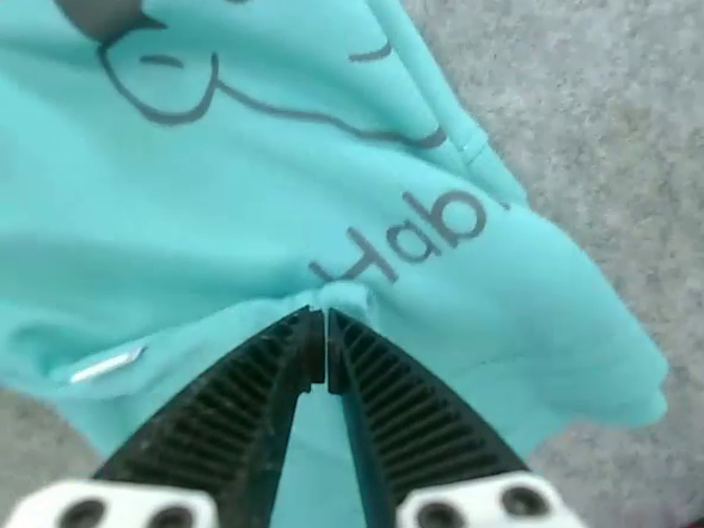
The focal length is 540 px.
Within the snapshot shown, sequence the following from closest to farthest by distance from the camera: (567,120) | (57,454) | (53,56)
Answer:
(53,56), (567,120), (57,454)

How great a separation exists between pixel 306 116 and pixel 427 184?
0.109ft

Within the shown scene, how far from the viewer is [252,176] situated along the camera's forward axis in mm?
134

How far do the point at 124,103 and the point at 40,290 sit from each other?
49mm

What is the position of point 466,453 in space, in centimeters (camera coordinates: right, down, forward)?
(1.9, 3.1, 8.9)

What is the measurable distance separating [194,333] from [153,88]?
0.060 metres

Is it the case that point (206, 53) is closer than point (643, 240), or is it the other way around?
point (206, 53)

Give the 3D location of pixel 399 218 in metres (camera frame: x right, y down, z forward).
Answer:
(0.012, -0.011, 0.133)

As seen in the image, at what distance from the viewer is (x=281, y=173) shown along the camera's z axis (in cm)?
13.3

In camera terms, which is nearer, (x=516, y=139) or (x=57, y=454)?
(x=516, y=139)

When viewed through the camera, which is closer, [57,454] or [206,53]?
[206,53]

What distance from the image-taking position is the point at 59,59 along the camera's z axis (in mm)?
122

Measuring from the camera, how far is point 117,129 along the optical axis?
0.129 m

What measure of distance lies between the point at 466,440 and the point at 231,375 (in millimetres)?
45

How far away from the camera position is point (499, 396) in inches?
6.15

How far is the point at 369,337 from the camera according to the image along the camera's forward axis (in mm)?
120

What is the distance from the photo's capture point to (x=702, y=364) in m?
0.177

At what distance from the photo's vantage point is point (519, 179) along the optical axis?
0.153m

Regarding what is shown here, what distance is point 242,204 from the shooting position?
0.135m

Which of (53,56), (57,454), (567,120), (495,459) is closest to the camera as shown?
(495,459)

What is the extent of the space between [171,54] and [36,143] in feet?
0.122

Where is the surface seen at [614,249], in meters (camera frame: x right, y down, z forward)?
(0.078, -0.004, 0.161)
